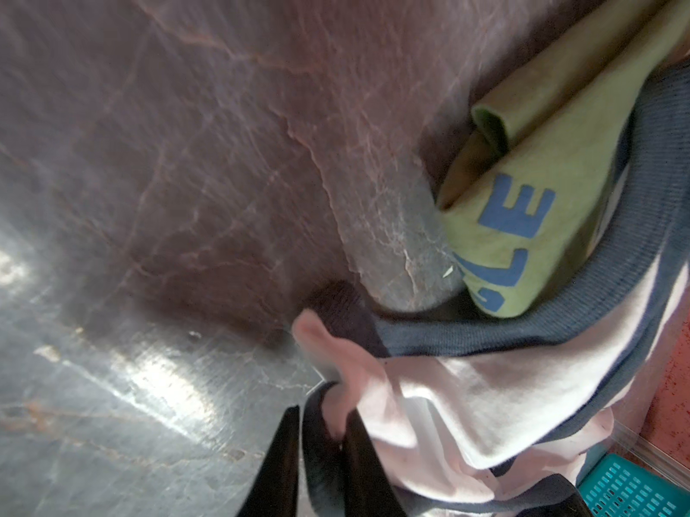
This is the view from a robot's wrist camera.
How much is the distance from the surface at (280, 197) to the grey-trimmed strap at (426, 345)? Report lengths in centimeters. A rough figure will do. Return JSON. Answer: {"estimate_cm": 9}
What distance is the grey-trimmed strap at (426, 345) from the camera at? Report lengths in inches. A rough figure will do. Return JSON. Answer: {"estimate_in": 5}
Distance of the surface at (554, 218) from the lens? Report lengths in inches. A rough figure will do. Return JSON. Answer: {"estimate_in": 4}
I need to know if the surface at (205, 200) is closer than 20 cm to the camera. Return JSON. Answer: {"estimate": true}
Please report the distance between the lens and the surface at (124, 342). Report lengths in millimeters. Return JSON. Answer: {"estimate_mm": 77}
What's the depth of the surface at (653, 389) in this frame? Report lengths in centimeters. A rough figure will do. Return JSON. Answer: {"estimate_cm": 58}
